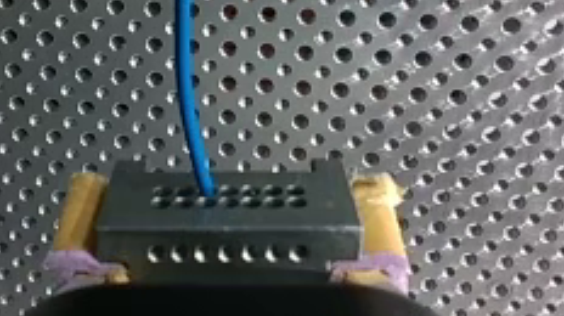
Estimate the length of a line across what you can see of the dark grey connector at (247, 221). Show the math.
Real span ≈ 4.1 cm
Opposite edges: (96, 221), (358, 221)
Apparent span = 358 − 96 = 262 px
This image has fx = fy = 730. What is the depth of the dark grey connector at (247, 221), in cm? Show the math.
Distance = focal length × real span ÷ apparent span = 730 × 4.1 ÷ 262 = 11.4 cm
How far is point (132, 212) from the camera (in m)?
0.116
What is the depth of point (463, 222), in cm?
41.2
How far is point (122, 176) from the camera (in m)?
0.127
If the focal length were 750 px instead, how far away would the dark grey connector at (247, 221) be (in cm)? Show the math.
Distance = focal length × real span ÷ apparent span = 750 × 4.1 ÷ 262 = 11.7 cm
